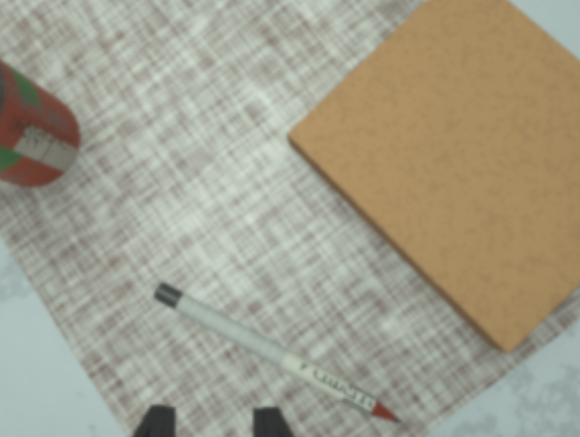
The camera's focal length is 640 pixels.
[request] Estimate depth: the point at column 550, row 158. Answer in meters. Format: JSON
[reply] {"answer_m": 0.307}
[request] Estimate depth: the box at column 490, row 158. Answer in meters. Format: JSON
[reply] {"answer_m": 0.308}
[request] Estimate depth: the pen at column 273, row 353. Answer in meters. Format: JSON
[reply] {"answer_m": 0.322}
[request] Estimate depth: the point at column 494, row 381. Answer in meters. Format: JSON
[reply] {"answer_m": 0.327}
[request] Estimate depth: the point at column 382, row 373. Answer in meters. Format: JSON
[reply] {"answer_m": 0.329}
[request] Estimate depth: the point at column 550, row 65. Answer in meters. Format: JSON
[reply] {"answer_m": 0.311}
